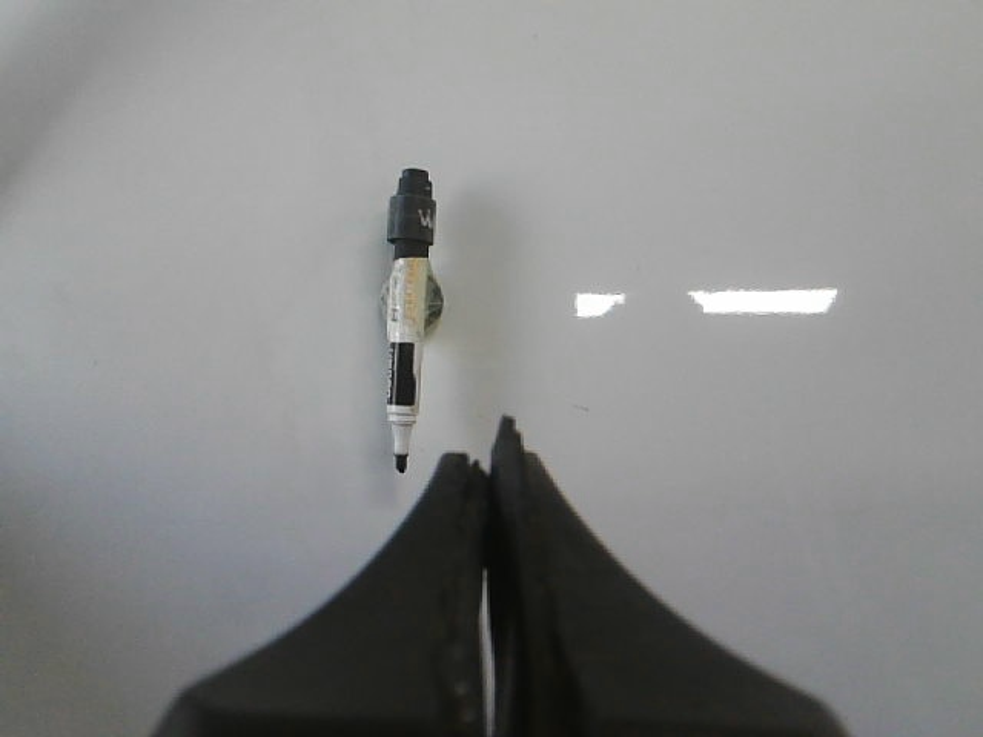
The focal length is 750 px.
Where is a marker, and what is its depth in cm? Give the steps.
Location: (410, 206)
Edges: (393, 453), (415, 169)
Span in pixels = √((415 - 393)² + (453 - 169)²) = 285 px
Actual span ≈ 12.9 cm
Distance from the camera = focal length · actual span / span in pixels = 750 · 12.9 / 285 = 33.9 cm
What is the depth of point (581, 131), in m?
0.369
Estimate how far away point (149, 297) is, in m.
0.374
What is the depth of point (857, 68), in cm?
36.5
